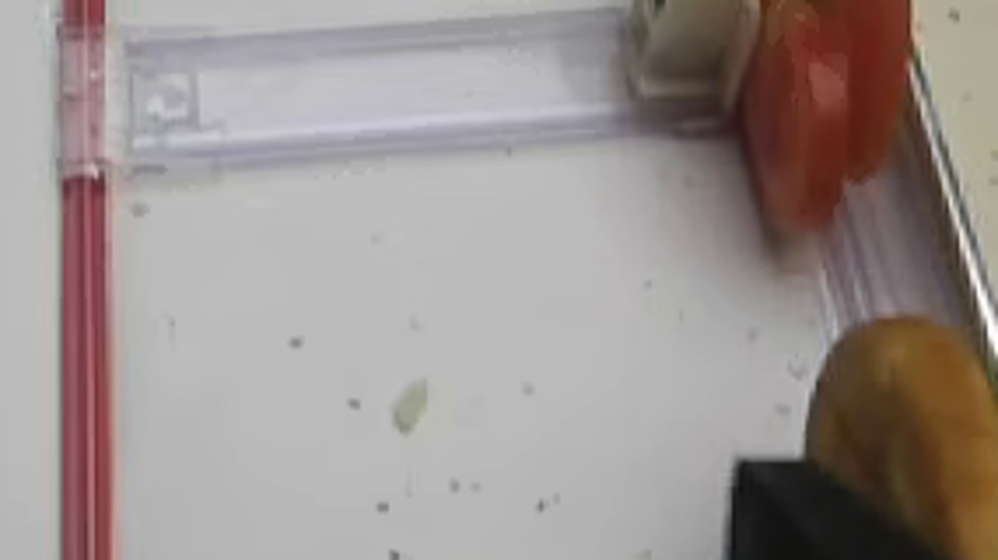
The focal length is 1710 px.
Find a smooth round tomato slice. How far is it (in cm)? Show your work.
Location: (793, 92)
Opposite edges: (796, 1), (796, 232)
Apparent span = 232 - 1 = 231 px
Real span ~ 4.7 cm
Depth = focal length * real span / apparent span = 1710 * 4.7 / 231 = 34.8 cm
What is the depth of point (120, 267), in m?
0.38
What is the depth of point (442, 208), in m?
0.39
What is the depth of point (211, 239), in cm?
38.3
